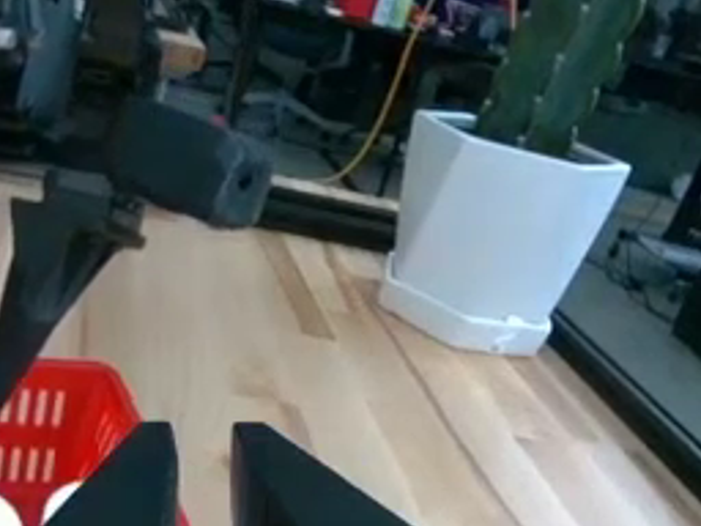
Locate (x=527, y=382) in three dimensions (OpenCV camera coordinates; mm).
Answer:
(114, 81, 637)

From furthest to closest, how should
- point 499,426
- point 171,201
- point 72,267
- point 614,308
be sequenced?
point 614,308, point 499,426, point 72,267, point 171,201

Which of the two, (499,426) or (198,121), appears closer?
(198,121)

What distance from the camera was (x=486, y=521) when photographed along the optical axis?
0.452m

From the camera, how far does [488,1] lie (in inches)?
150.56

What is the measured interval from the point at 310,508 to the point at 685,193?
4.242 m

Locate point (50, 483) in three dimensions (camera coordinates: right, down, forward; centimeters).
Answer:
(-12.2, 9.0, 34.4)

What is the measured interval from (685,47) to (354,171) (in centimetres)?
150.4

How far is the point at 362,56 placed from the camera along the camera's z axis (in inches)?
146.35

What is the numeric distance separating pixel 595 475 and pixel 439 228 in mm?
193

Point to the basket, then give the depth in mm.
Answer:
(91, 417), 339 mm

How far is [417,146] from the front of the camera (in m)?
0.664

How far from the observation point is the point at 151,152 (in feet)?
0.844

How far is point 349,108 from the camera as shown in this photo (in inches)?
148.47

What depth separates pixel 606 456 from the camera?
569mm

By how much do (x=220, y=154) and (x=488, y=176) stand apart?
0.380 m

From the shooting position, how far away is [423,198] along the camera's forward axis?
0.653m

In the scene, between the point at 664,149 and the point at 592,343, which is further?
the point at 664,149
